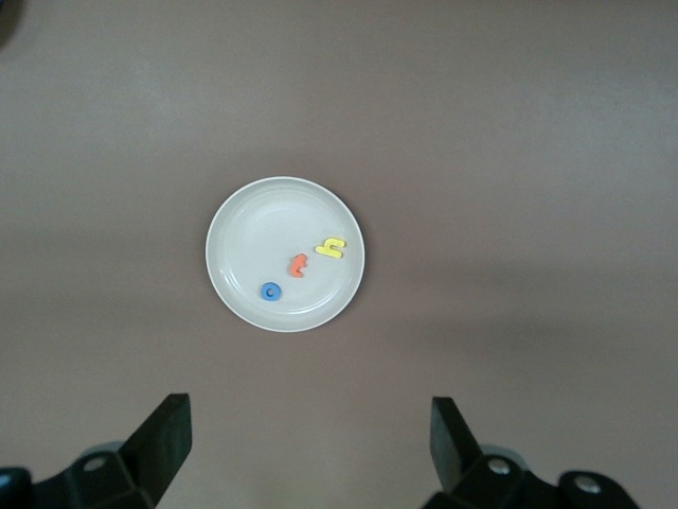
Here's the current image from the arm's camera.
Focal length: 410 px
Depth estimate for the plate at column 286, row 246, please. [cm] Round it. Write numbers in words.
Fifty-three centimetres
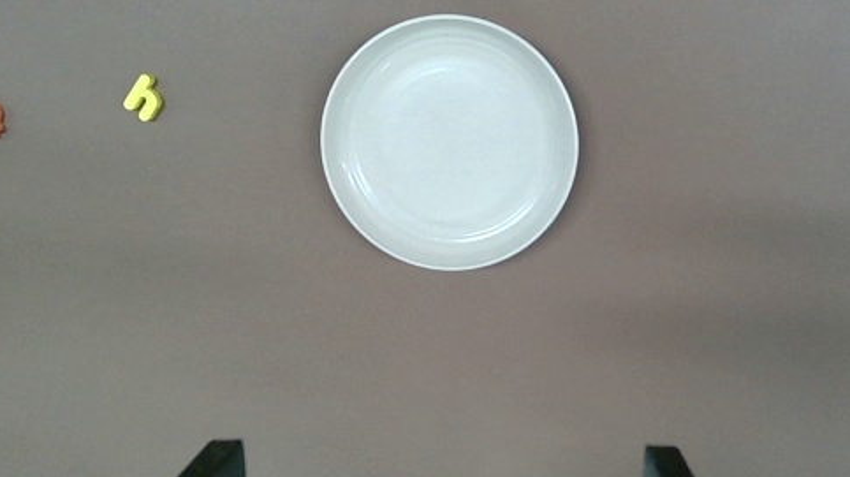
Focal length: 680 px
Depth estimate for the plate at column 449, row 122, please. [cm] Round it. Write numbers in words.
Fifty-four centimetres
